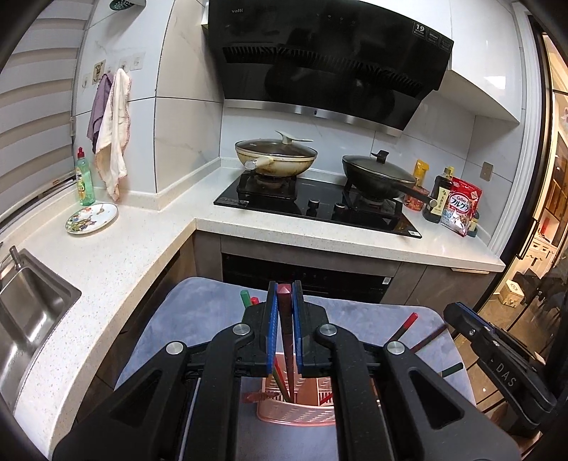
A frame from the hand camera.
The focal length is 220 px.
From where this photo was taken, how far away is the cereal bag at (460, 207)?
approximately 79.8 cm

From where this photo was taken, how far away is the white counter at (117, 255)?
approximately 40.8 cm

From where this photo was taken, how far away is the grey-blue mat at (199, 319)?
approximately 38.4 cm

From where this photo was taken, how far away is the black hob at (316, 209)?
approximately 76.8 cm

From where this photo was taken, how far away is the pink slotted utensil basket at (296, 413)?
approximately 19.1 cm

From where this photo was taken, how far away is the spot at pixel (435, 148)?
approximately 96.6 cm

